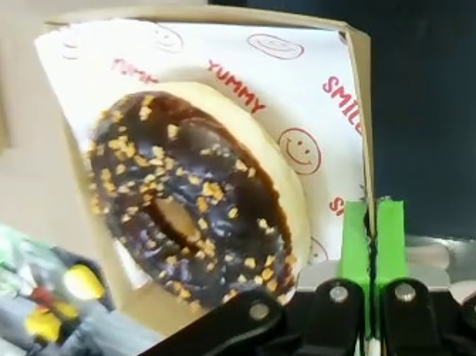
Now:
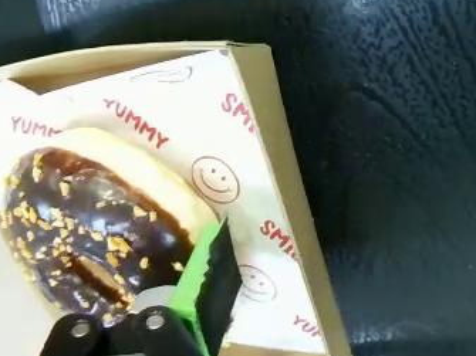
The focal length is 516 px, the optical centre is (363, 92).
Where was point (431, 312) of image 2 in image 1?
[411, 202]
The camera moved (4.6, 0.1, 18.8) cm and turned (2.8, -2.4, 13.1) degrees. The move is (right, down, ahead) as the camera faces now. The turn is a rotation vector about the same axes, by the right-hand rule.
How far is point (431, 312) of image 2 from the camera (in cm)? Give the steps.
In image 1: (411, 202)
Lens distortion: too large to triangulate
Depth by eye: about 19.8 cm
